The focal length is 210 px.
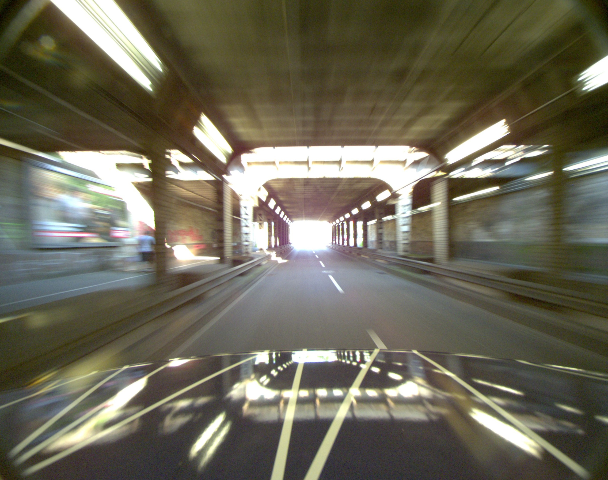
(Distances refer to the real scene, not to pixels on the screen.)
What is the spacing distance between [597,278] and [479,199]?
7.23m

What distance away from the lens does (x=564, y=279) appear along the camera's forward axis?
13.0 feet

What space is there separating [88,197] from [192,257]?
8.61 meters

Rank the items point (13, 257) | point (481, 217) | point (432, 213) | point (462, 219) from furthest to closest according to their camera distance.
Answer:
1. point (432, 213)
2. point (462, 219)
3. point (481, 217)
4. point (13, 257)

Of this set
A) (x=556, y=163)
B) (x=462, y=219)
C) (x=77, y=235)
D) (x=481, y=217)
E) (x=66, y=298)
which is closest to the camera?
(x=556, y=163)

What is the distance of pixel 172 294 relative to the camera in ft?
14.7

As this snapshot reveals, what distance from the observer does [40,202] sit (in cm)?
714

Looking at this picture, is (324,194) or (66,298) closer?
(66,298)

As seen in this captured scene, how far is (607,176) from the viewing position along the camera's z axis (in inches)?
305

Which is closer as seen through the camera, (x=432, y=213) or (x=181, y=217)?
(x=181, y=217)

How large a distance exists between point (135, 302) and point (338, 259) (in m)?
13.6

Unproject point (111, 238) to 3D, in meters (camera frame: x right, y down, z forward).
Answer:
(-8.84, -0.20, 9.72)

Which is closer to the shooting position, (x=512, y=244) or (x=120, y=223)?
(x=120, y=223)

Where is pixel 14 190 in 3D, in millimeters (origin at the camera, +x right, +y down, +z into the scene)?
(-9011, -1614, 6629)

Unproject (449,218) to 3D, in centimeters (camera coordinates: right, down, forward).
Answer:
(494, -83, 730)

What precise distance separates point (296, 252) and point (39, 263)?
2052cm

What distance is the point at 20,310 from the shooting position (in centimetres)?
477

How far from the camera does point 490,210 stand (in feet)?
41.6

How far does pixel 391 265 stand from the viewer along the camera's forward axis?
10764 mm

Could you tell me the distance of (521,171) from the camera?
1053cm

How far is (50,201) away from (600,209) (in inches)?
781

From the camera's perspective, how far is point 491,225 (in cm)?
1268

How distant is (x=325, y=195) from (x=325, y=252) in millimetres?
9290
